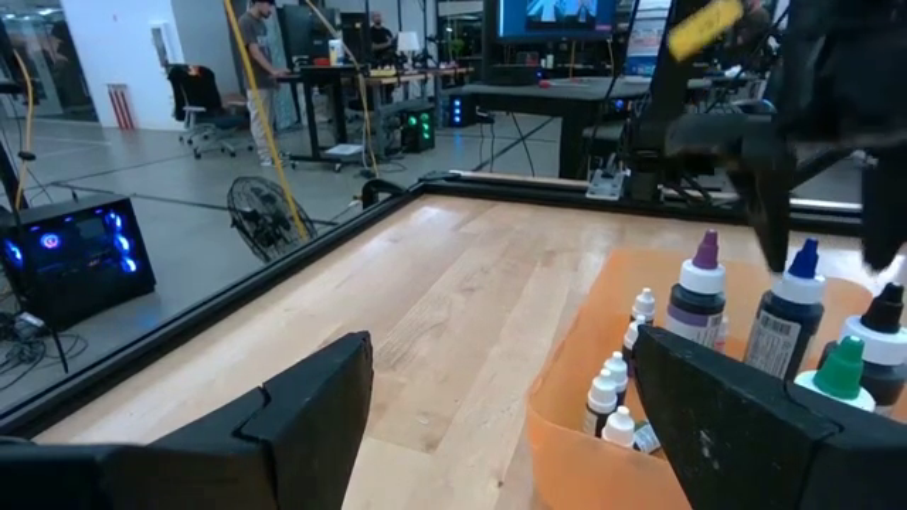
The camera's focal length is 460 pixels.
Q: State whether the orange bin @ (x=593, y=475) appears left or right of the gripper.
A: Right
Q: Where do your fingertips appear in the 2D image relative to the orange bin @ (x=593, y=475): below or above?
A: Above
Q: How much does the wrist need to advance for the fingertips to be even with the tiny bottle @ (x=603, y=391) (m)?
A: 0.142 meters
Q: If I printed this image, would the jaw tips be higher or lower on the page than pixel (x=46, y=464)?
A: Higher
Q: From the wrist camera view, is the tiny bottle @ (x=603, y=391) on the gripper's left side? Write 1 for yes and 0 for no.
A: 0
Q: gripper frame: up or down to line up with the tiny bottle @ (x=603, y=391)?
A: Down
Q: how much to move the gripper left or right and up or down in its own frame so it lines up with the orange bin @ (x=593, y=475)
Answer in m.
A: 0.057 meters right, 0.122 meters down
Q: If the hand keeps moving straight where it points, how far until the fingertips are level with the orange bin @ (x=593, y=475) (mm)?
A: 80 millimeters
